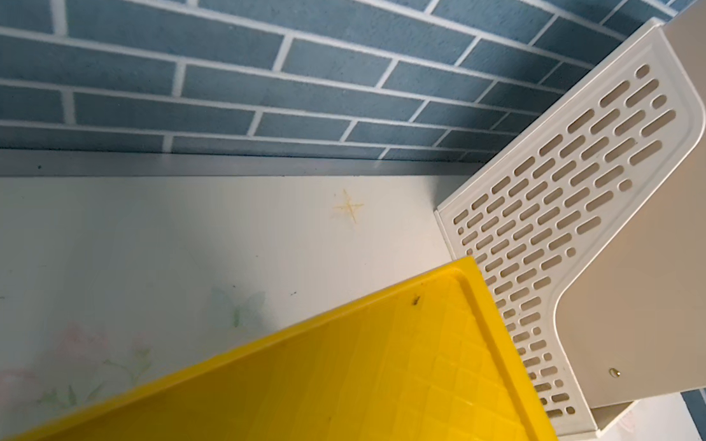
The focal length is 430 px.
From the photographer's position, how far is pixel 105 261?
1.112 ft

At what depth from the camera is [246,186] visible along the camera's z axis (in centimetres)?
40.3

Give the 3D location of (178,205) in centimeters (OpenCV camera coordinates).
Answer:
(-13.3, -1.1, 37.4)

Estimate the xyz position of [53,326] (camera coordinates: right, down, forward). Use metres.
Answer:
(-0.183, 0.063, 0.312)

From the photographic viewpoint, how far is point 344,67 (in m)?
0.361

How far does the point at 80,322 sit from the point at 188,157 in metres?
0.146

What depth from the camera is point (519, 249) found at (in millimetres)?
396

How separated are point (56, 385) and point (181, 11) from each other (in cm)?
22.6

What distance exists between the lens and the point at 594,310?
34.2 cm

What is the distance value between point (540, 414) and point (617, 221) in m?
0.216

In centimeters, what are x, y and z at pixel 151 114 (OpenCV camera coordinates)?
(-14.6, -7.4, 36.2)

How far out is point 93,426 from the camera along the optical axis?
111mm

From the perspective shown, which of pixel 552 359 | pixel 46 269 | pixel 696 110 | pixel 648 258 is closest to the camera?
pixel 696 110

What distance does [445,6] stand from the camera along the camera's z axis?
0.327m

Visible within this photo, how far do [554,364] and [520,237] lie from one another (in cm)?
11.7

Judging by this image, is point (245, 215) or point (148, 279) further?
point (245, 215)

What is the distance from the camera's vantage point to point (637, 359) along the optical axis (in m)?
0.320

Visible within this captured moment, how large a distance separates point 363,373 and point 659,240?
27.6 cm

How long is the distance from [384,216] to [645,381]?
281mm

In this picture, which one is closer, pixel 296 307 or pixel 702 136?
pixel 702 136

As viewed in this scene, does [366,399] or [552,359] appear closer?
[366,399]

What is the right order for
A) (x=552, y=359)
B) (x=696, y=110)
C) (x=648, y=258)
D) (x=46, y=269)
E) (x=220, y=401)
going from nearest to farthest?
(x=220, y=401)
(x=696, y=110)
(x=648, y=258)
(x=46, y=269)
(x=552, y=359)

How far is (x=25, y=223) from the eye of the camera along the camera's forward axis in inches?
13.05
